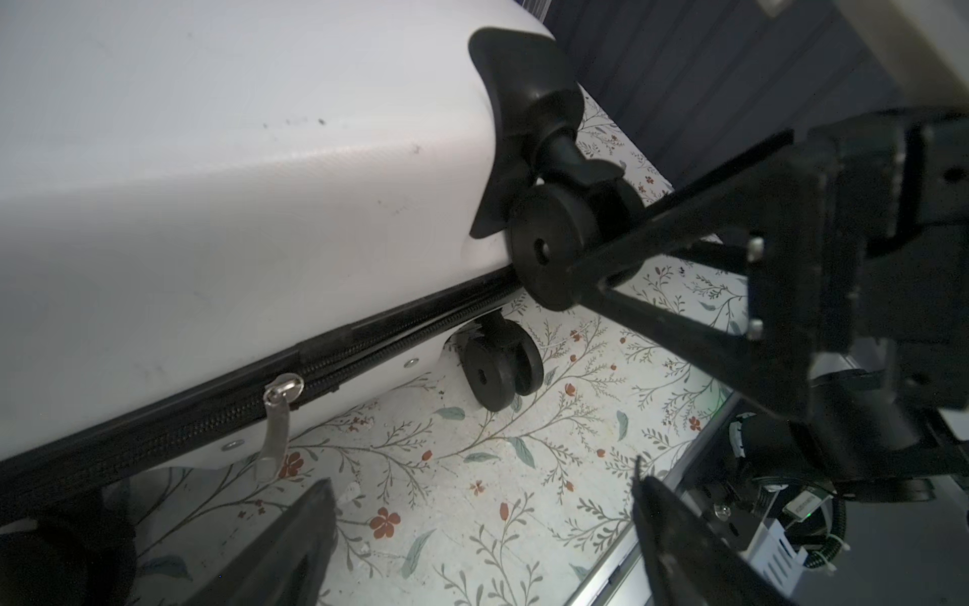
Prompt: right or left: to end up in the horizontal centre of the frame, which way does the silver zip slider move?
Response: right

Prompt: In the picture, would the silver zip slider be moved right or left to get to the small wheel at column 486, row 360?
Response: right

Prompt: For the small wheel to reach the silver zip slider, which depth direction relative to the camera is needed: farther or closer?
Response: closer

